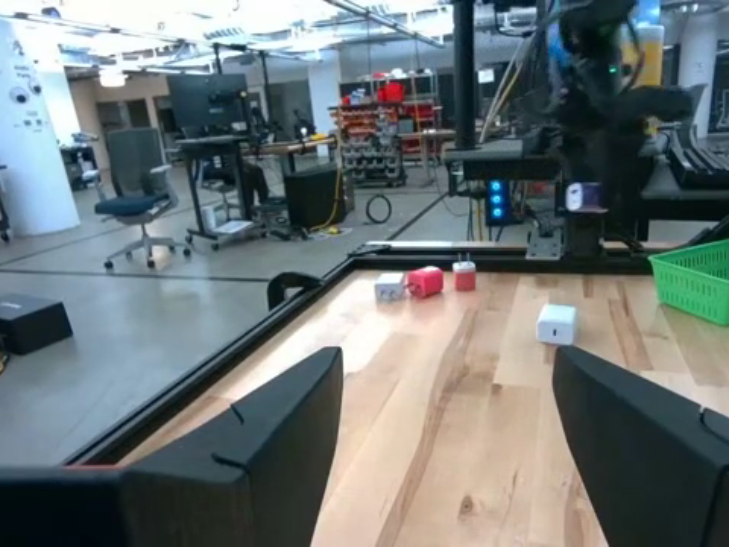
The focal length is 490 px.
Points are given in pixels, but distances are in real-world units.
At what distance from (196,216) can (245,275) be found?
125.8 centimetres

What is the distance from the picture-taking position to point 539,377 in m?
0.449

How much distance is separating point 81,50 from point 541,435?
600.9 cm

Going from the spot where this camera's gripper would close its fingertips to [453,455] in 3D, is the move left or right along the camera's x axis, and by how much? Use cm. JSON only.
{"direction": "right", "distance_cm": 4.7}

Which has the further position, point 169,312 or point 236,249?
point 236,249

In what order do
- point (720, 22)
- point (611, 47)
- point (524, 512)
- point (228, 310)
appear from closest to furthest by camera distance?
point (524, 512) < point (611, 47) < point (228, 310) < point (720, 22)

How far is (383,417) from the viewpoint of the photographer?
422 millimetres

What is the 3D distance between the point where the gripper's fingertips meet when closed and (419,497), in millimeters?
256

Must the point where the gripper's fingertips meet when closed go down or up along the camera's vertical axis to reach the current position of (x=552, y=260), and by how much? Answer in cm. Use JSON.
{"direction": "up", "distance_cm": 3.9}

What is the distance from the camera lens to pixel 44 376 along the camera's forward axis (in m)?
2.519

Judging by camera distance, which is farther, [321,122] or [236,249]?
[321,122]

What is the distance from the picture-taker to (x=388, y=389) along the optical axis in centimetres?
46.1

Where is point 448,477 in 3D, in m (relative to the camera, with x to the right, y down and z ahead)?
(0.060, 0.144, 0.341)

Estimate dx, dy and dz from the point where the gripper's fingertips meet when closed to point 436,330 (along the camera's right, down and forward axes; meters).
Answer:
(0.066, 0.047, 0.467)

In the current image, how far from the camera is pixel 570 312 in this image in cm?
51.0

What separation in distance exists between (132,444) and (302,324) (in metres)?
0.254

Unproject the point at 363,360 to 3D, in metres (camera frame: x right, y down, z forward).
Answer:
(0.000, 0.093, 0.524)

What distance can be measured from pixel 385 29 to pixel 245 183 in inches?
77.58

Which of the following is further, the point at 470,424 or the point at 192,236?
the point at 192,236

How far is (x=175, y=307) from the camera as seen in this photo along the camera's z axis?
3.277 metres

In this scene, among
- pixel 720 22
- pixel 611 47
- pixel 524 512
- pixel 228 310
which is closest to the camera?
pixel 524 512

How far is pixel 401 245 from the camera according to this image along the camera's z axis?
87.5 cm

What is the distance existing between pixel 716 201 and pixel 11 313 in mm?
3358

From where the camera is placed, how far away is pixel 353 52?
4.789 metres

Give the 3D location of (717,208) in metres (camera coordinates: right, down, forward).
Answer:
(0.635, -0.117, 0.829)

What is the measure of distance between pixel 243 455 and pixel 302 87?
523.6 centimetres

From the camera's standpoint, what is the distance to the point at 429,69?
4769 mm
